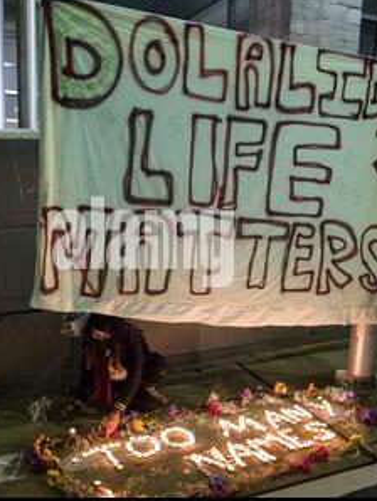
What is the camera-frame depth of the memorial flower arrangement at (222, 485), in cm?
326.2
